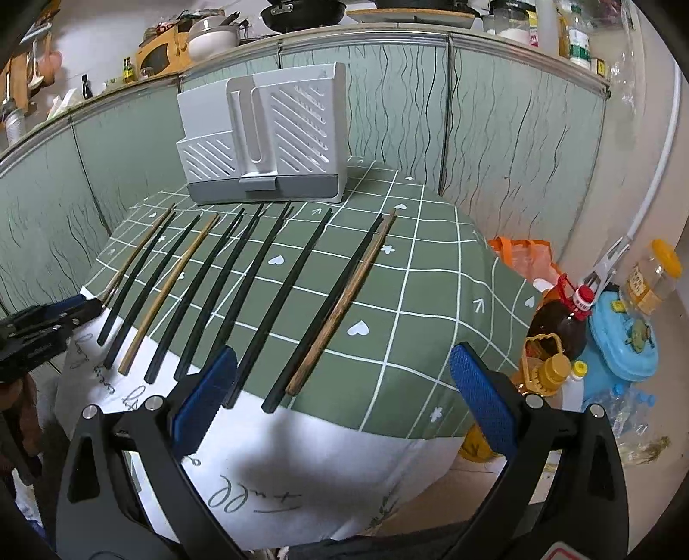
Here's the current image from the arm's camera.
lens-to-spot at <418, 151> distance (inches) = 24
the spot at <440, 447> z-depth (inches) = 8
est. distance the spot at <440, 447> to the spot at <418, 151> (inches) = 25
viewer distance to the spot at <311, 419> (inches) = 6
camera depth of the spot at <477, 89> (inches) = 17
